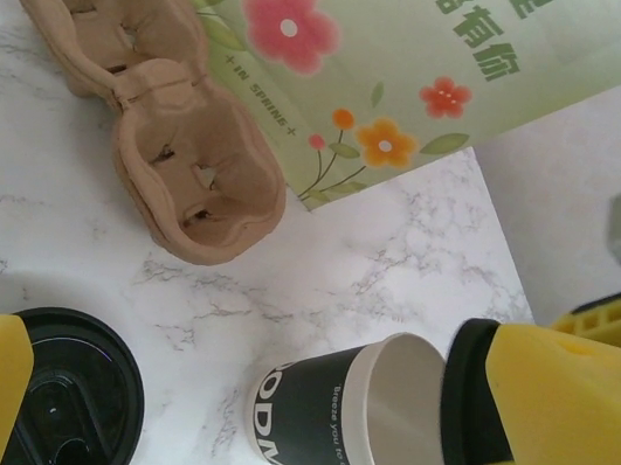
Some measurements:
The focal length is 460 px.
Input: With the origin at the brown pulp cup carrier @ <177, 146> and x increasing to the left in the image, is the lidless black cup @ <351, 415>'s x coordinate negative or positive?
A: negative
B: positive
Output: A
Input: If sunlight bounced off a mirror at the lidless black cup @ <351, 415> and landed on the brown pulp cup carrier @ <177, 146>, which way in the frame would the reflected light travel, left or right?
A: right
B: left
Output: B
